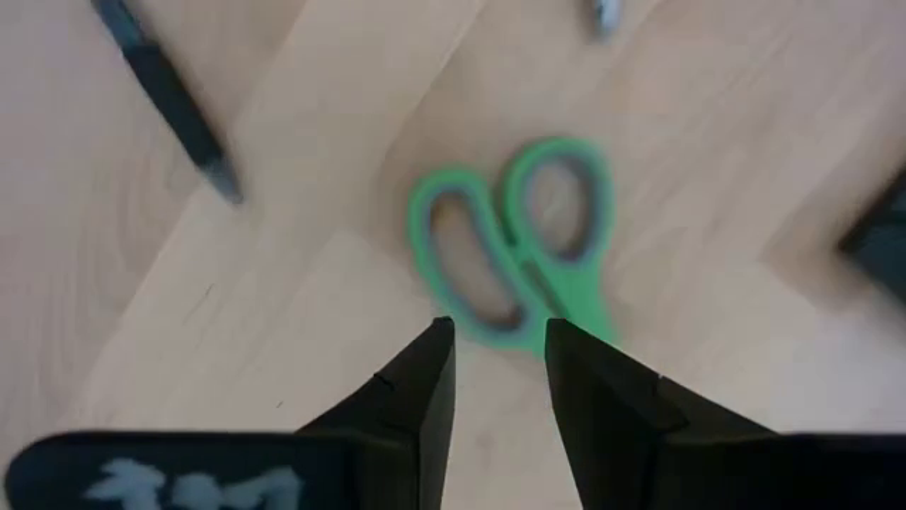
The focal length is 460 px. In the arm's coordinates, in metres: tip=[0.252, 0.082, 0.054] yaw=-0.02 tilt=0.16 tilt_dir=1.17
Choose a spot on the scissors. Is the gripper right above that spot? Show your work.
Scissors: pixel (558, 295)
Going straight down, the gripper lands at: (473, 271)
Gap right in the picture ≈ 0.031 m
Gap up in the picture ≈ -0.009 m
Picture right, in the arm's axes = (cos(yaw), sin(yaw)) = (cos(-0.02), sin(-0.02)) = (1.000, -0.020)
Picture up, in the arm's axes = (-sin(yaw), cos(yaw)) = (0.020, 1.000)
Move = gap right × picture right + gap up × picture up = 0.031 × (1.000, -0.020) + (-0.009) × (0.020, 1.000) = (0.031, -0.010) m
Goal = tip + move = (0.252, 0.082) + (0.031, -0.010) = (0.283, 0.072) m
Distance to move = √(0.031² + (-0.010)²) = 0.033 m
Lined up (within 0.02 m)? 0.033 ≥ 0.02, so no
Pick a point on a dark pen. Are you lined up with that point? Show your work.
Dark pen: pixel (152, 68)
Going straight down, the gripper lands at: (473, 271)
Gap right in the picture ≈ -0.103 m
Gap up in the picture ≈ 0.069 m
Picture right, in the arm's axes = (cos(yaw), sin(yaw)) = (cos(-0.02), sin(-0.02)) = (1.000, -0.020)
Picture up, in the arm's axes = (-sin(yaw), cos(yaw)) = (0.020, 1.000)
Move = gap right × picture right + gap up × picture up = -0.103 × (1.000, -0.020) + 0.069 × (0.020, 1.000) = (-0.102, 0.071) m
Goal = tip + move = (0.252, 0.082) + (-0.102, 0.071) = (0.150, 0.153) m
Distance to move = √((-0.102)² + 0.071²) = 0.124 m
Lined up (within 0.02 m)? 0.124 ≥ 0.02, so no
